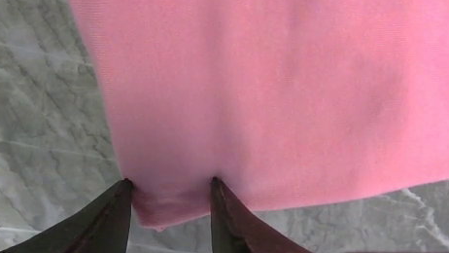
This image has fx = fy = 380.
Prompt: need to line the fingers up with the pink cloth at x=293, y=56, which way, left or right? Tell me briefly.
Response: Looks like right.

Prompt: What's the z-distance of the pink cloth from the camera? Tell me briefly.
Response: About 13 centimeters from the camera.

